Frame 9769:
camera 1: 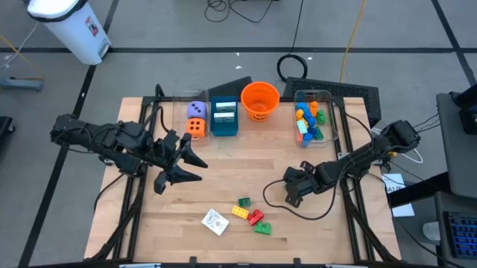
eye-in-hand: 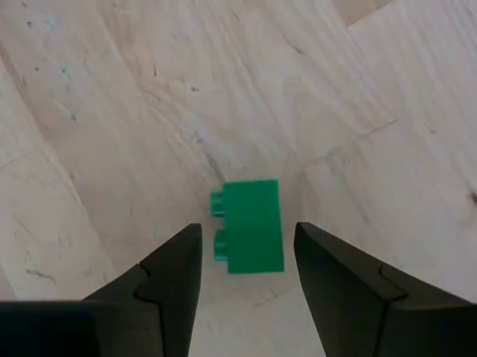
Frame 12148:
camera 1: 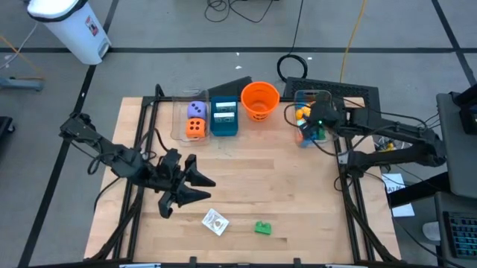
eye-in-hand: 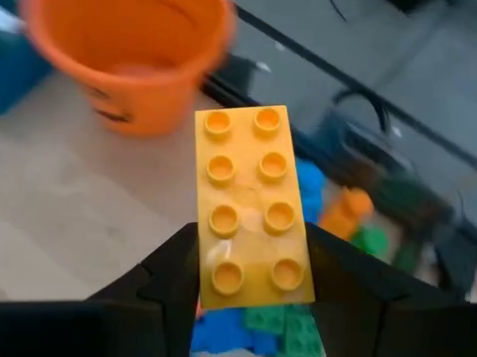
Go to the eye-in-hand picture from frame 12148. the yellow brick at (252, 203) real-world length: 6.3 centimeters
